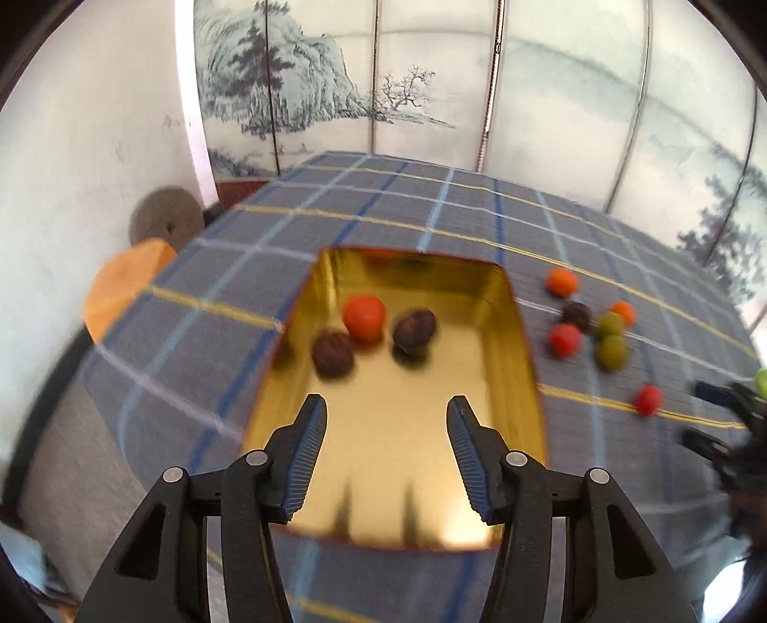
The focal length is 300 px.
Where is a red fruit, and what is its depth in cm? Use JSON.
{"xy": [565, 336], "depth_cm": 23.7}
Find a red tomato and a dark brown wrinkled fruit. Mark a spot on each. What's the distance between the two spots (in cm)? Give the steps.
Red tomato: at (363, 312), depth ≈ 24.2 cm
Dark brown wrinkled fruit: at (334, 349), depth ≈ 22.5 cm
Difference in the image plane ≈ 3.6 cm
Depth difference = 24.2 − 22.5 = 1.7 cm
Straight-line distance = √(difference in the image plane² + depth difference²) = √(3.6² + 1.7²) = 4.0 cm
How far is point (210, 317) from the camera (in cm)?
27.2
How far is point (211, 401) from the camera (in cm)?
21.0
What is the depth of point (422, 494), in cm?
17.4
